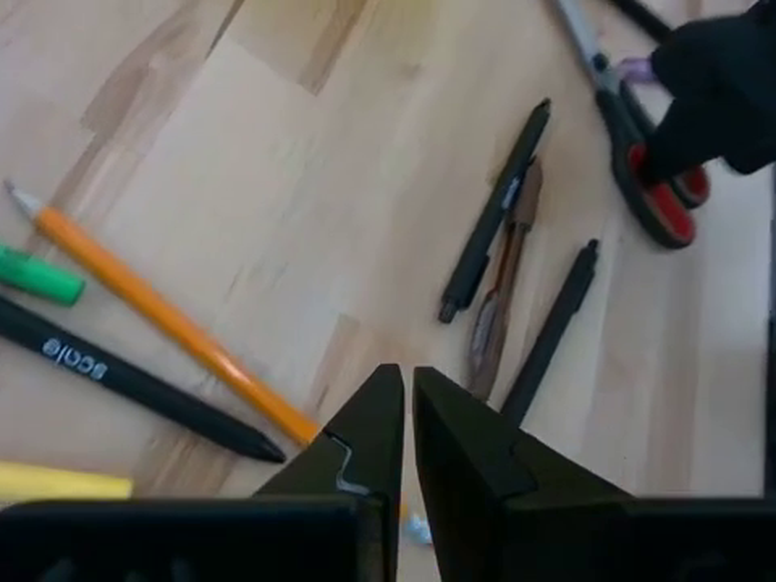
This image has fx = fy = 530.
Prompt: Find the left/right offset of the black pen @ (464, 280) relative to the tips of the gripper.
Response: Right 3.4 cm.

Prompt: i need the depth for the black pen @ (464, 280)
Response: 22.4 cm.

